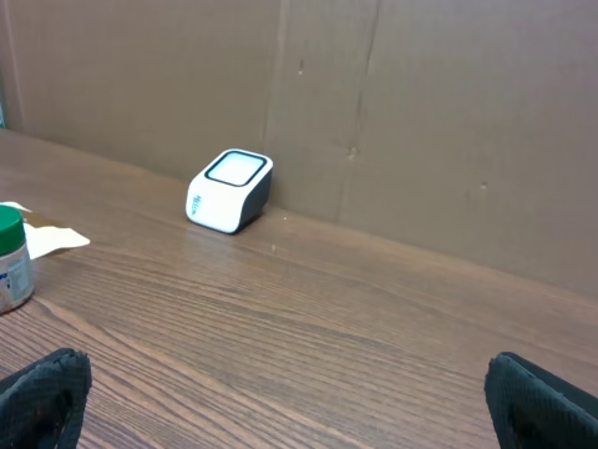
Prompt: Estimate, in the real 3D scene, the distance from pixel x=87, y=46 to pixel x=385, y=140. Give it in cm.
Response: 60.8

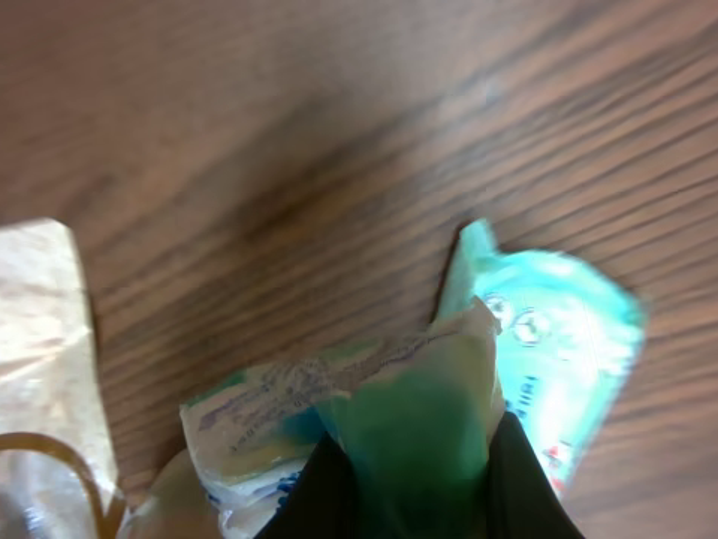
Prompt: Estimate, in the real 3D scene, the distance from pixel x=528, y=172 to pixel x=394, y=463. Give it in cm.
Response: 13.1

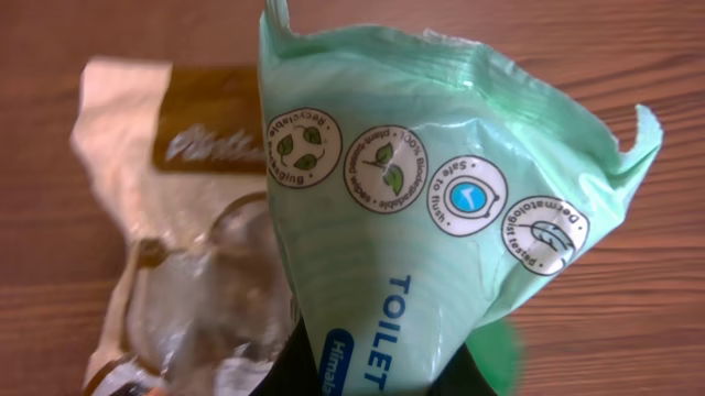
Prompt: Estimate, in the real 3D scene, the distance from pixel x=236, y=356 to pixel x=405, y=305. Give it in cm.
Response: 16.8

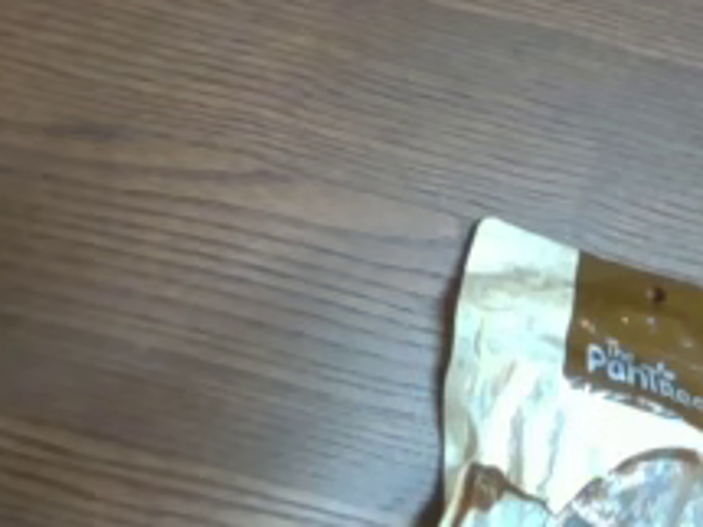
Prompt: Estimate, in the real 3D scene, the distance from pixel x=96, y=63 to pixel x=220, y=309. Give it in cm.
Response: 11.5

